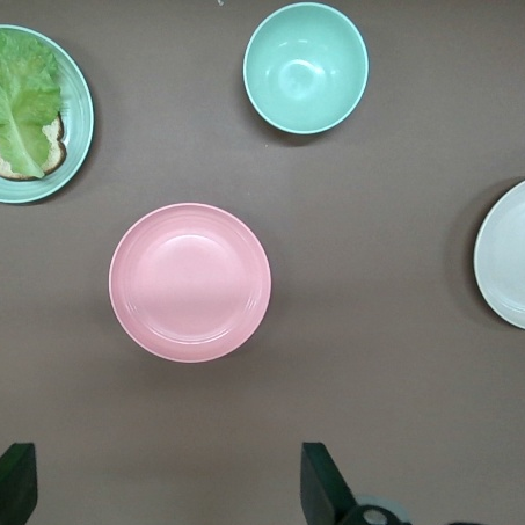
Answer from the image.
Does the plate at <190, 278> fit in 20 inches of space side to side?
yes
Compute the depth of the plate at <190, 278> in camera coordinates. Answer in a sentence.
The distance from the camera to the plate at <190, 278> is 22.5 inches.
